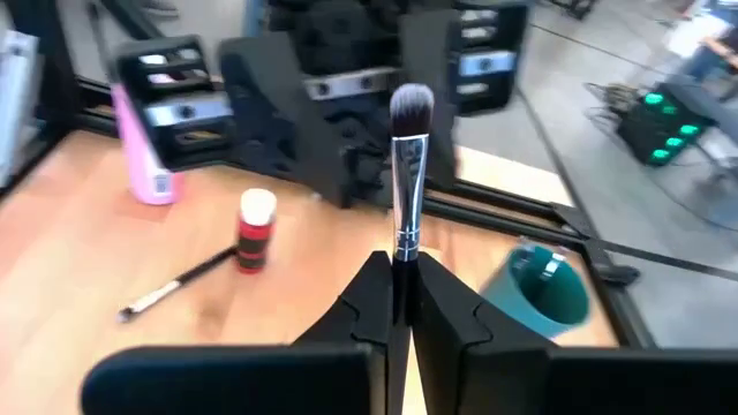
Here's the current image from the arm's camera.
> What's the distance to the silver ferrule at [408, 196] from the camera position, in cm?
8.7 centimeters, roughly.
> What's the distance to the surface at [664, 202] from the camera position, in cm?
263.5 centimeters, roughly.
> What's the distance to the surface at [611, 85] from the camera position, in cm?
390.0 centimeters, roughly.
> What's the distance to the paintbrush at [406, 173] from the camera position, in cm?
8.6 centimeters, roughly.
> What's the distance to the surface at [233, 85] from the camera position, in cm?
14.9 centimeters, roughly.
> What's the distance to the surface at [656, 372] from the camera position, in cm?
3.4 centimeters, roughly.
